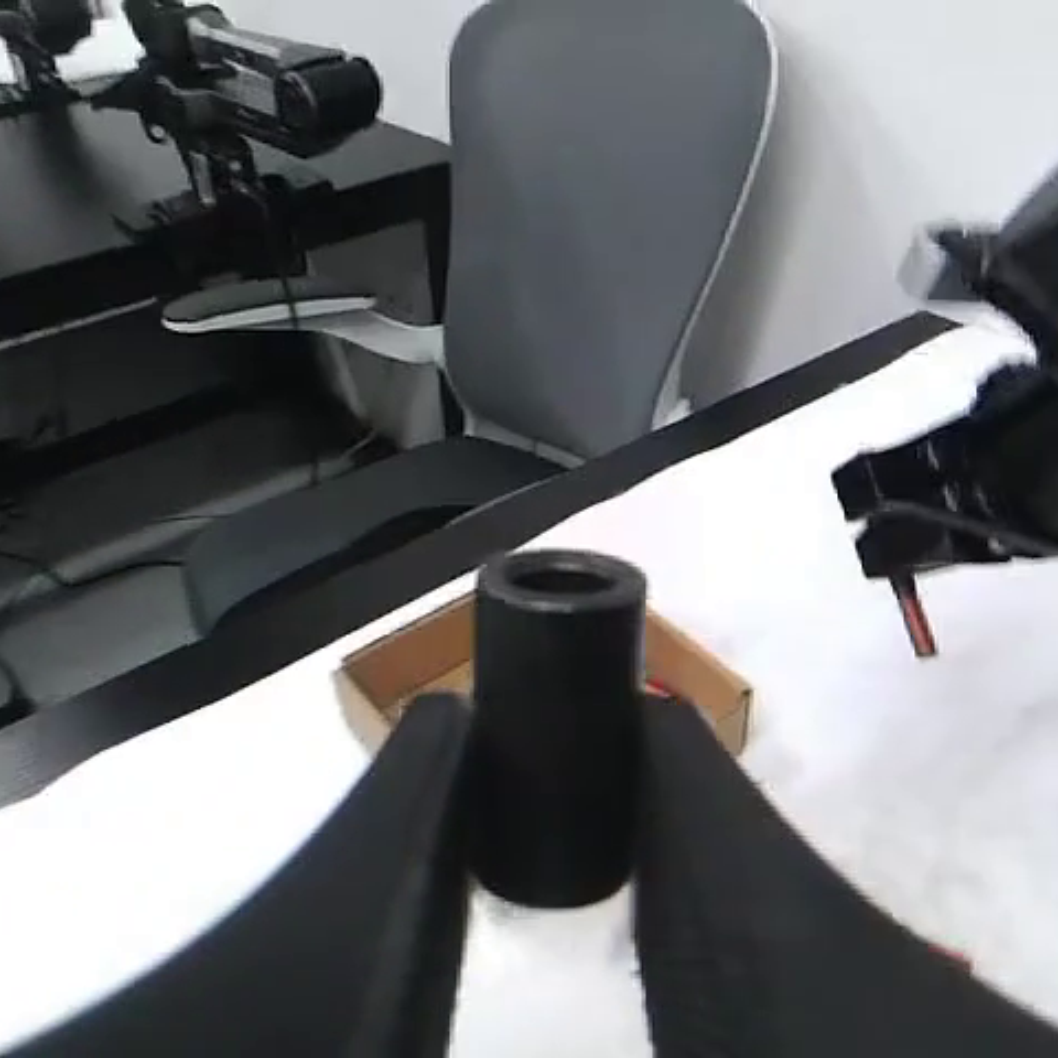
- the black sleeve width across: 1.7 cm
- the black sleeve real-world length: 3.7 cm
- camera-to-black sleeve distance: 10.6 cm
